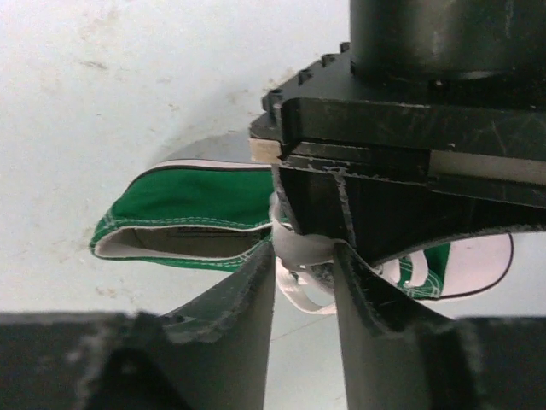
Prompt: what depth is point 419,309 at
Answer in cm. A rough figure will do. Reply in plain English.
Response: From where the picture was taken, point 419,309 is about 8 centimetres away.

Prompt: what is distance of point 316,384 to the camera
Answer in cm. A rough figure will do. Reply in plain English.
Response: From the lens, point 316,384 is about 28 centimetres away.

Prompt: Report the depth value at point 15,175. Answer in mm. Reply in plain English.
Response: Point 15,175 appears at a camera distance of 249 millimetres.

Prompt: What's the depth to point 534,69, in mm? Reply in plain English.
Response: From where the picture was taken, point 534,69 is about 76 millimetres away.

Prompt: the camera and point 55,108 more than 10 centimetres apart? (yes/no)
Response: yes

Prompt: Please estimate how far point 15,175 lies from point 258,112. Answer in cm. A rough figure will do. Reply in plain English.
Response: A string stretched from point 15,175 to point 258,112 would measure 16 centimetres.

